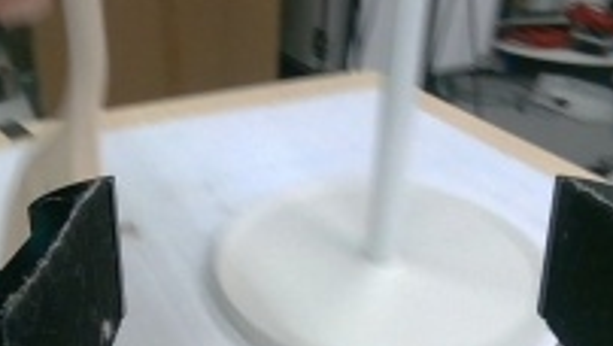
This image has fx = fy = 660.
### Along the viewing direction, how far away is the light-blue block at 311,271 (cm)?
Not found.

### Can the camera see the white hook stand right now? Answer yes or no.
Yes.

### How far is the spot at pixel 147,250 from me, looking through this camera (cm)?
42.5 cm.

